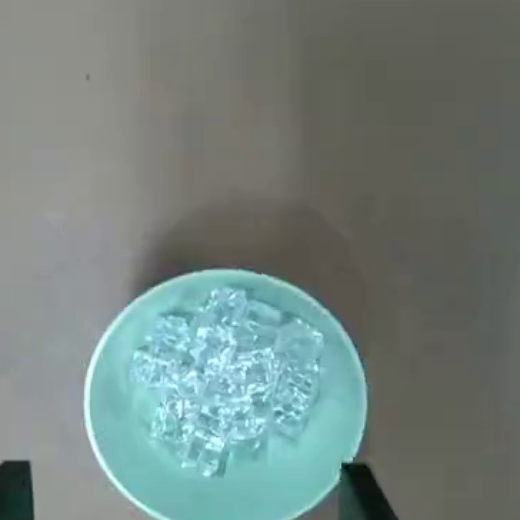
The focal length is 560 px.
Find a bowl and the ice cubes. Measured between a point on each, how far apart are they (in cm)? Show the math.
Bowl: pixel (95, 442), depth ≈ 26.8 cm
Ice cubes: pixel (226, 373), depth ≈ 29.2 cm
Offset across the image ≈ 7.1 cm
Depth offset = 29.2 - 26.8 = 2.4 cm
Distance = √(offset across the image² + depth offset²) = √(7.1² + 2.4²) = 7.5 cm
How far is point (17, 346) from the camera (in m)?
0.31
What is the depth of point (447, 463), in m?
0.32
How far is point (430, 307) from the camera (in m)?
0.30
